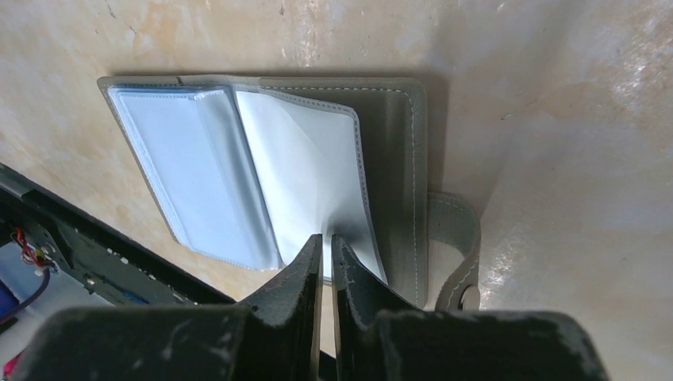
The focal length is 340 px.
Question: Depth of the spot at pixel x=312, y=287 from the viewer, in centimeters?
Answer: 8.8 centimetres

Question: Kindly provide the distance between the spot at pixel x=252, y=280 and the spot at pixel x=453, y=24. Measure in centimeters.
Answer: 18.2 centimetres

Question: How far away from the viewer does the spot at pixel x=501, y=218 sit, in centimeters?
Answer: 11.3 centimetres

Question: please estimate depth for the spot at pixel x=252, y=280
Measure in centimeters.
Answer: 21.7 centimetres

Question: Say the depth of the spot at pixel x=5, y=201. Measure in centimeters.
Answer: 35.0 centimetres

